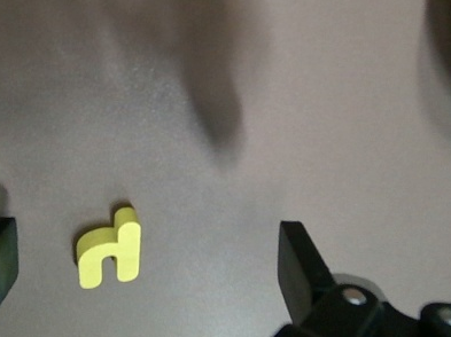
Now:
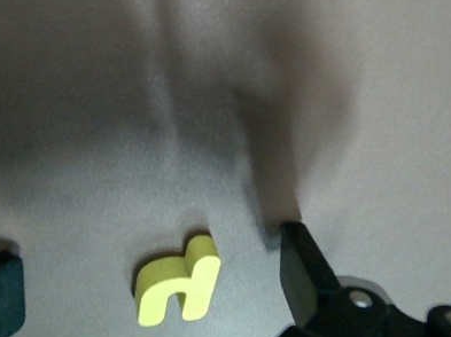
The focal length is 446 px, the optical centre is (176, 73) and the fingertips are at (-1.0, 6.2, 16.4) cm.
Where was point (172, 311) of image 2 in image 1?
[108, 273]
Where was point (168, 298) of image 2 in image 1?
[102, 261]
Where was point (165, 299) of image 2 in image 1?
[100, 262]
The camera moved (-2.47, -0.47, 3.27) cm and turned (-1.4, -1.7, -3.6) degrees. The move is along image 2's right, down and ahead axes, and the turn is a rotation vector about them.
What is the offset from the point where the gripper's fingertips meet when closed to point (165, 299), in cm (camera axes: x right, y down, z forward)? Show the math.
In image 1: (100, 262)
Lens distortion: small
With the camera's turn undone = (100, 262) rotated by (1.4, 1.7, 3.6) degrees = (103, 244)
Parallax in x = 103 - 165 = -62 px
Pixels from centre = 103 - 176 = -73 px
Depth = (focal length * move right - pixels from centre * move ahead) / parallax = (446 * (-2.47) - (-73) * 3.27) / (-62) = (-1101.62 - (-238.71)) / (-62) = -862.91 / (-62) = 13.9 cm
Right of the camera = (x - centre x) * depth / focal length = (165 - 176) * 13.9 / 446 = -0.3 cm
Down from the camera = (y - centre y) * depth / focal length = (299 - 73) * 13.9 / 446 = 7.0 cm
From the fingertips = (right, down, depth) - fingertips = (-0.3, 7.0, 13.9) - (-1.0, 6.2, 16.4) = (0.7, 0.8, -2.5) cm
Between the fingers? maybe
